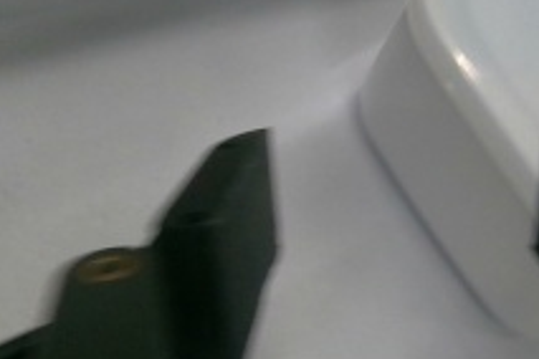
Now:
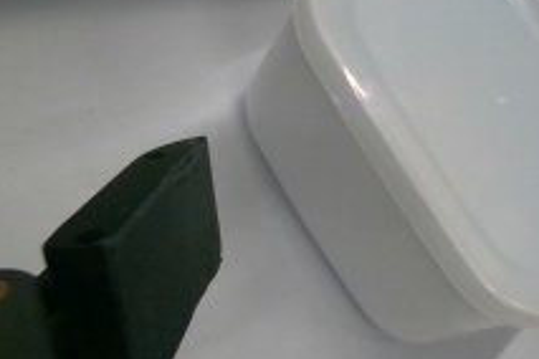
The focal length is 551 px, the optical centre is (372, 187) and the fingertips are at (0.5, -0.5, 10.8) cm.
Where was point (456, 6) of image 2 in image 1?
out of view
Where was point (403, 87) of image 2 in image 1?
[519, 70]
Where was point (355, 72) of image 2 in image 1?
[471, 59]
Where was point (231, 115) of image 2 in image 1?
[345, 113]
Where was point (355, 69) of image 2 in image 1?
[471, 56]
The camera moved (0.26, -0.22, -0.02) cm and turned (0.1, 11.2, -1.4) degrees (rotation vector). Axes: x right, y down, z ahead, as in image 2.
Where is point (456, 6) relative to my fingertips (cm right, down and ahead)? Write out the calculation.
Match in image 1: out of view, so can't triangulate
Estimated depth ≈ 18.4 cm
Right of the camera = (x - centre x) · depth / focal length = (456 - 372) · 18.4 / 551 = 2.8 cm
Down from the camera = (y - centre y) · depth / focal length = (6 - 187) · 18.4 / 551 = -6.0 cm
Offset = (right, down, depth) - fingertips = (2.8, -6.0, 18.4) - (0.5, -0.5, 10.8) = (2.3, -5.5, 7.6) cm
Between the fingers? no
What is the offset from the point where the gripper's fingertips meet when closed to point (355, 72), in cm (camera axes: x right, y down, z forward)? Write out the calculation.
Match in image 1: (471, 59)
Lens distortion: small
With the camera's turn undone = (471, 59) rotated by (-0.1, -11.2, 1.4) degrees = (365, 63)
Parallax in x = 365 - 355 = 10 px
Pixels from centre = 365 - 372 = -7 px
Depth = (focal length · move right - pixels from centre · move ahead) / parallax = (551 · 0.26 - (-7) · (-0.02)) / 10 = (143.26 - 0.14) / 10 = 143.12 / 10 = 14.3 cm
Right of the camera = (x - centre x) · depth / focal length = (355 - 372) · 14.3 / 551 = -0.4 cm
Down from the camera = (y - centre y) · depth / focal length = (72 - 187) · 14.3 / 551 = -3.0 cm
Offset = (right, down, depth) - fingertips = (-0.4, -3.0, 14.3) - (0.5, -0.5, 10.8) = (-0.9, -2.5, 3.5) cm
Between the fingers? no
